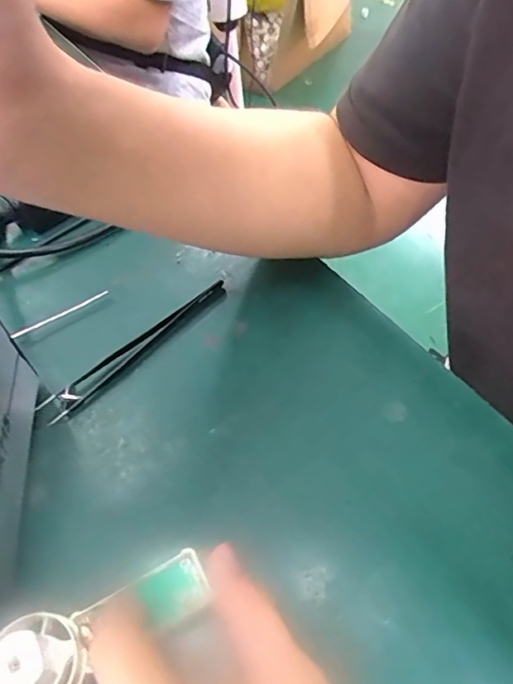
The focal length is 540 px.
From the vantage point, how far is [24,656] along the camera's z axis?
0.661ft

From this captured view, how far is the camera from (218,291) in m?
0.351

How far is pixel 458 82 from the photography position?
26.3cm

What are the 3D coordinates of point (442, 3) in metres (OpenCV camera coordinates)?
(0.088, -0.160, 0.254)

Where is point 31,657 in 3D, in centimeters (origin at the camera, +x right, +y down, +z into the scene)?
(-8.4, 11.8, 20.1)

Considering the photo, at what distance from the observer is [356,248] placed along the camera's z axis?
36.9 cm

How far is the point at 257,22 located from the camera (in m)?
1.774

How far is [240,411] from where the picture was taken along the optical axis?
0.977ft

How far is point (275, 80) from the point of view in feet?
6.154

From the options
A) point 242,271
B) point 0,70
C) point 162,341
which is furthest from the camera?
point 242,271

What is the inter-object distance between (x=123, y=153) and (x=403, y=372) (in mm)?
184

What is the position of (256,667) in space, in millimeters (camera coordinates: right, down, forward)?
(0, 109, 181)

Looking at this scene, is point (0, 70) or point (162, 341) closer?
point (0, 70)

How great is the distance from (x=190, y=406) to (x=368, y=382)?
10.0 centimetres

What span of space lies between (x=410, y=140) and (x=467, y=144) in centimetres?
3.2

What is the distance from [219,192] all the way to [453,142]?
129 millimetres

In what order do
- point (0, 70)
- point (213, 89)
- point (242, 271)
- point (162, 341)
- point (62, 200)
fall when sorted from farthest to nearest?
point (213, 89) > point (242, 271) > point (162, 341) > point (62, 200) > point (0, 70)

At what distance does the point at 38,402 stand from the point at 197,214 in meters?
0.140

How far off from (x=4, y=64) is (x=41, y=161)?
0.135ft

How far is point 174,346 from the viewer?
329 millimetres

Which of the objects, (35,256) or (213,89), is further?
(213,89)

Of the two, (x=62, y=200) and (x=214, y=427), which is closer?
(x=62, y=200)

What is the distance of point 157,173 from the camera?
23.5cm
